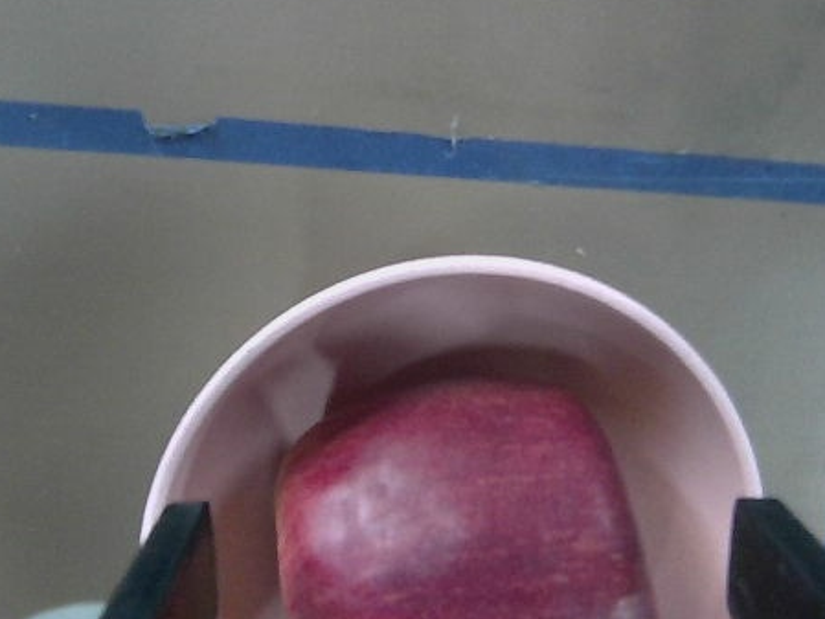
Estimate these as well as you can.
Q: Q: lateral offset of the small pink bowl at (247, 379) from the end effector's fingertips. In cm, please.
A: 4.4cm to the left
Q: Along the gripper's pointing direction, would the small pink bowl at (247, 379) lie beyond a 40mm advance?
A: no
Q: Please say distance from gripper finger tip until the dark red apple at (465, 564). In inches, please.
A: around 0.3in
